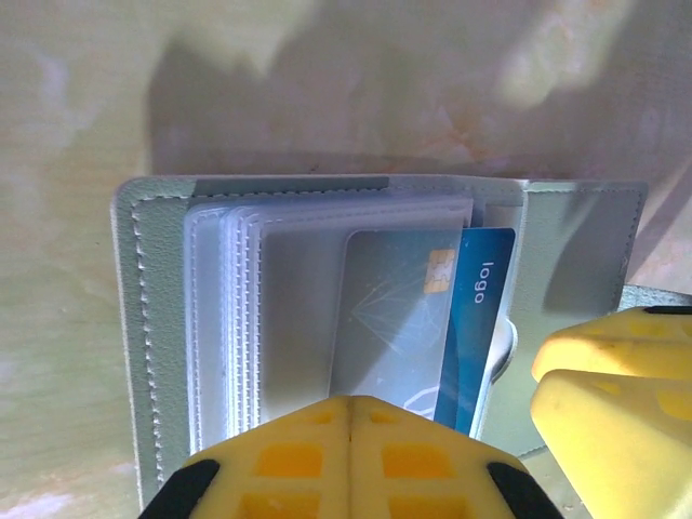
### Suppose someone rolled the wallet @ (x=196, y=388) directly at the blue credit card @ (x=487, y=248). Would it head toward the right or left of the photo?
Right

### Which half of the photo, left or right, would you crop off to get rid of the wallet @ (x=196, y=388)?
Left

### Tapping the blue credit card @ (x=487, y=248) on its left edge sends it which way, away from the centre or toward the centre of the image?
Away from the centre

